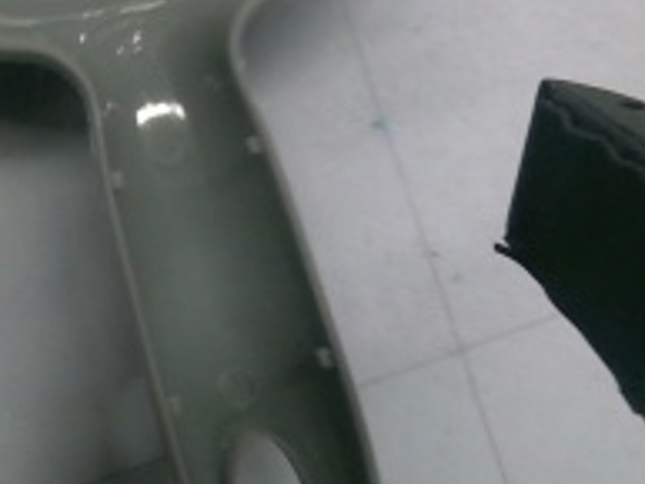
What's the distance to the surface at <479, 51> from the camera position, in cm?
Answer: I'd say 16.5 cm.
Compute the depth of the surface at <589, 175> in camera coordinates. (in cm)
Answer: Roughly 8.9 cm.
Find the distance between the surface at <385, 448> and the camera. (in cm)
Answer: Its depth is about 15.0 cm.
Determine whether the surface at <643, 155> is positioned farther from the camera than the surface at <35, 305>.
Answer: nope
